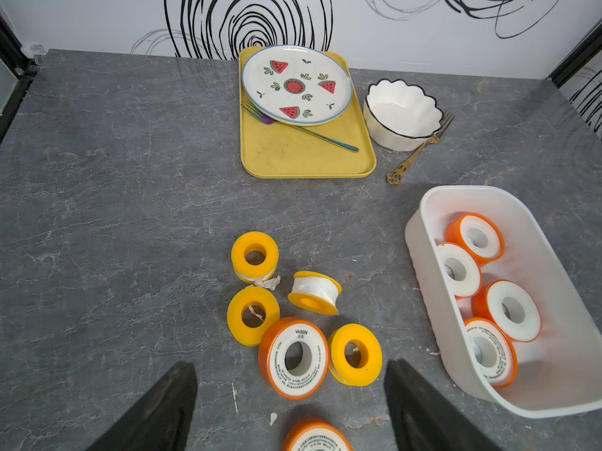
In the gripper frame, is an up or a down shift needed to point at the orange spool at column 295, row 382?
down
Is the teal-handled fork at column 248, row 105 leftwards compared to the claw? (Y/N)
Y
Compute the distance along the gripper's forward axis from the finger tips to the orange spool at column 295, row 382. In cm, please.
9.7 cm
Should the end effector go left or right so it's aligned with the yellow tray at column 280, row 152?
left
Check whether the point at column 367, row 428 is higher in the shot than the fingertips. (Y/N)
N
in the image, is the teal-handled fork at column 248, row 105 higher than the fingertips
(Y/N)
Y
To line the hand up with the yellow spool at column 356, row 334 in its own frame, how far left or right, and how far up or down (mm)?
75 mm right, 141 mm down
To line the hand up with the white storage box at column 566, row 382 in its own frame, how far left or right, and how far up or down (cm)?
30.9 cm right, 18.2 cm down
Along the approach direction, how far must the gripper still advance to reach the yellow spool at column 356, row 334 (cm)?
14.1 cm
